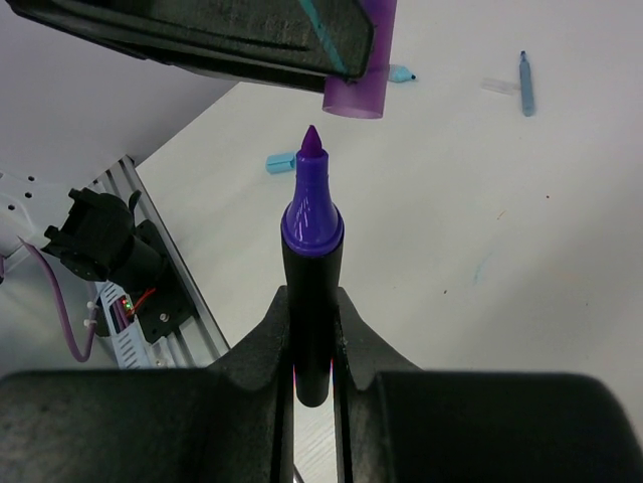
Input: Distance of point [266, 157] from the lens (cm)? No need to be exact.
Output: Point [266, 157] sits about 57 centimetres away.
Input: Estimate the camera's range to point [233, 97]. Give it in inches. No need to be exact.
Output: 27 inches.
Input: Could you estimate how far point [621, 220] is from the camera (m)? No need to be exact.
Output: Roughly 0.34 metres.
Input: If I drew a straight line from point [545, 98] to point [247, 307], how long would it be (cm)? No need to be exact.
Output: Somewhere around 41 centimetres.
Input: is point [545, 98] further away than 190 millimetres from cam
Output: yep
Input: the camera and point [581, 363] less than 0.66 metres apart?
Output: yep
